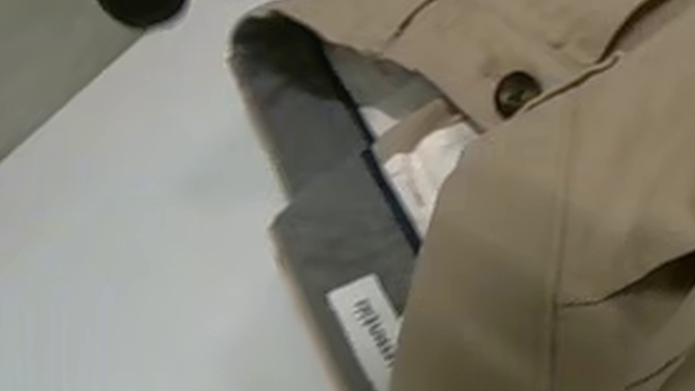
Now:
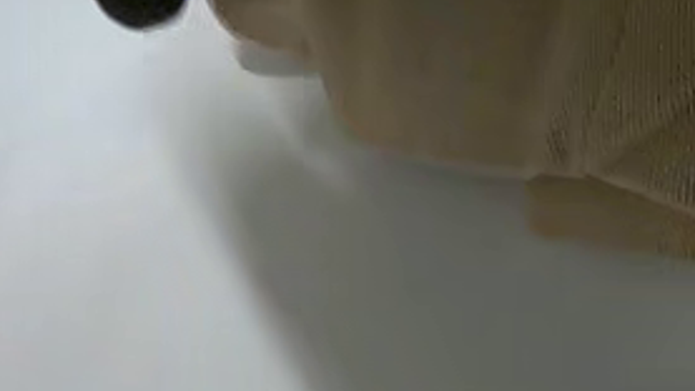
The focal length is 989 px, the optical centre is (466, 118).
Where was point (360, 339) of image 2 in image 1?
out of view
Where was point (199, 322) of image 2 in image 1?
out of view
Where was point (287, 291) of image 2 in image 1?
out of view
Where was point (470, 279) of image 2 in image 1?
out of view
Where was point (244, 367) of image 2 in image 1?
out of view
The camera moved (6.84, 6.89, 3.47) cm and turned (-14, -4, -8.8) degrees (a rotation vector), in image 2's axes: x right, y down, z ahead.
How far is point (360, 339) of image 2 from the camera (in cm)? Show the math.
In image 1: out of view, so can't triangulate
Depth ≈ 15.9 cm
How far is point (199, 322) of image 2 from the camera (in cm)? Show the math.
In image 1: out of view, so can't triangulate
Depth ≈ 17.5 cm
